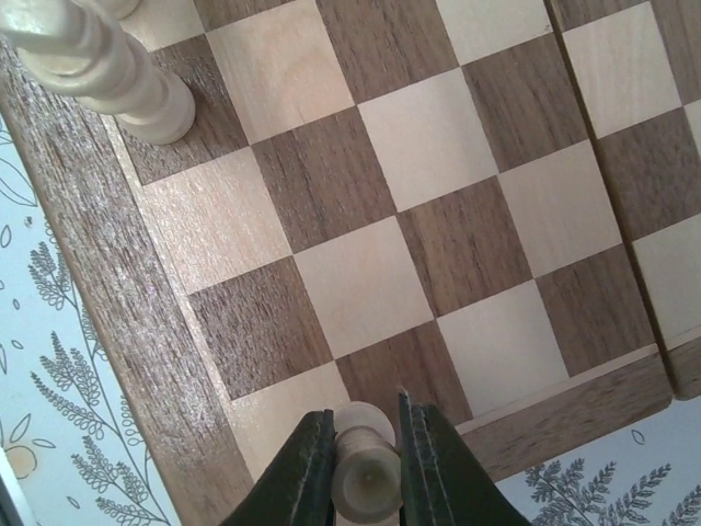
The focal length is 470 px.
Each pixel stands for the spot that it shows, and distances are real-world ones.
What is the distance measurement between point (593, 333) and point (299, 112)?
0.102 metres

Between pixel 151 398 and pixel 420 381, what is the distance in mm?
73

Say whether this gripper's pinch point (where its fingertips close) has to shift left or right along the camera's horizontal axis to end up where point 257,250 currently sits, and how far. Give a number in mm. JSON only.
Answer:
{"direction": "left", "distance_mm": 29}

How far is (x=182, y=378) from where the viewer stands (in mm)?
127

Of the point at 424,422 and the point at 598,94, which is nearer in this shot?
the point at 424,422

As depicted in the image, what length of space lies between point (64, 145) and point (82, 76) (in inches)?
2.02

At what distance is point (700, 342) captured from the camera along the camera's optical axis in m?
0.134

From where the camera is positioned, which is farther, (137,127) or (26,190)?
(26,190)

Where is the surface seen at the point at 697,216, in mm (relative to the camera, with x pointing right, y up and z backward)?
(100, 13, -132)

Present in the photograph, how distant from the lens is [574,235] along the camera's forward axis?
130 millimetres

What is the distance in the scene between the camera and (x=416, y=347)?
0.129 m

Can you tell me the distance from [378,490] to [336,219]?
78mm

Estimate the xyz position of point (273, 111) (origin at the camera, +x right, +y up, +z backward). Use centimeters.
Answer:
(-2.0, 4.0, -12.4)

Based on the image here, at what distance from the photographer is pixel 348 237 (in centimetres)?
12.7

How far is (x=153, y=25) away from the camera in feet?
0.399

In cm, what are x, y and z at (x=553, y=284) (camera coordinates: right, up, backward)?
(5.7, -0.6, -13.0)

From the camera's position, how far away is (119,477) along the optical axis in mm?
151

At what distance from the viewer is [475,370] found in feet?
0.428

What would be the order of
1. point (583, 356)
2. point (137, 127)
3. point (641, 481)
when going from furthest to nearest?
point (641, 481)
point (583, 356)
point (137, 127)

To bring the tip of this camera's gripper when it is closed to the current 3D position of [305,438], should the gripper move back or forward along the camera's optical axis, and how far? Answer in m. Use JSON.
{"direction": "back", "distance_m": 0.023}

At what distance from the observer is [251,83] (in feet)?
0.405

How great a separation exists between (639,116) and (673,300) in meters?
0.054

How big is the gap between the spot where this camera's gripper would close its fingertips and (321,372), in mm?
36

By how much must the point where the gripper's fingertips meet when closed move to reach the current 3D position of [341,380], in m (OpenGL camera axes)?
(-0.007, 0.002, -0.034)

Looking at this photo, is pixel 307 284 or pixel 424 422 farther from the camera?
pixel 307 284

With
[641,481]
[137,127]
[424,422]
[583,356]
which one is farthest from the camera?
[641,481]

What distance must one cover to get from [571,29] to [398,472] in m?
0.124
